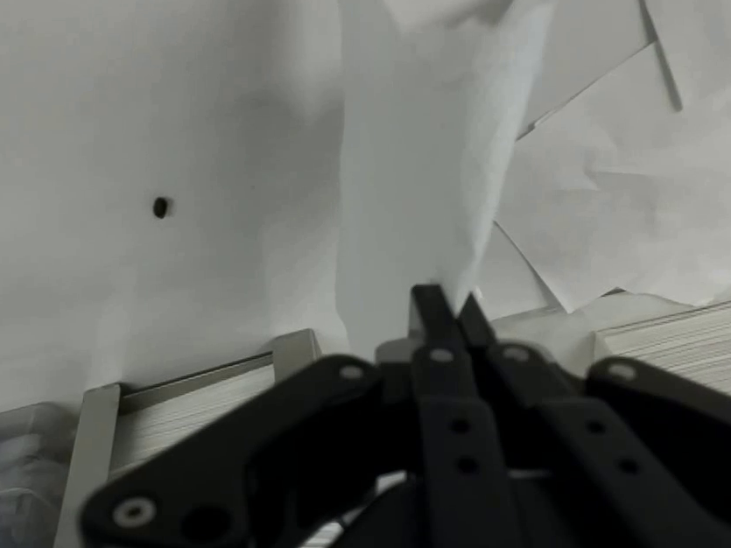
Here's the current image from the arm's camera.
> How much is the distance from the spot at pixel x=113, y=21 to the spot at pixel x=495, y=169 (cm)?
The distance is about 17.1 cm.
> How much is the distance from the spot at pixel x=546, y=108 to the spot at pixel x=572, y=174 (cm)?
The distance is about 4.0 cm.
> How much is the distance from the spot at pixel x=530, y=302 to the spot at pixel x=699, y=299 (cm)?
The distance is about 10.2 cm.
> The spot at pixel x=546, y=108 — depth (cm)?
I'd estimate 30.0 cm.
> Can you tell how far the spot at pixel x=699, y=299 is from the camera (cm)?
Its depth is about 39.2 cm.
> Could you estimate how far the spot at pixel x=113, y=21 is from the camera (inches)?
9.5 in or so.
